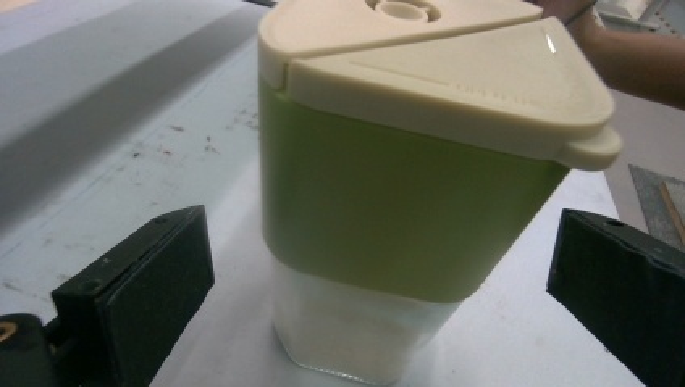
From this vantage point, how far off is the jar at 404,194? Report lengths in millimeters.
62
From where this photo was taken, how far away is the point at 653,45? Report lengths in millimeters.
330
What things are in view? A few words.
Lidded container, gripper jaws, table, part of an arm
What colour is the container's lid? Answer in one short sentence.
The lid is cream.
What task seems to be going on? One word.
Grasping
